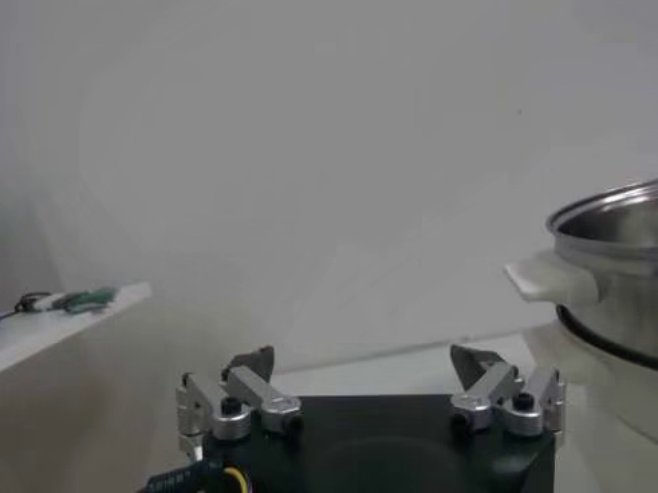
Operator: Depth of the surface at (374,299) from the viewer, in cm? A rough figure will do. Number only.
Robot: 71
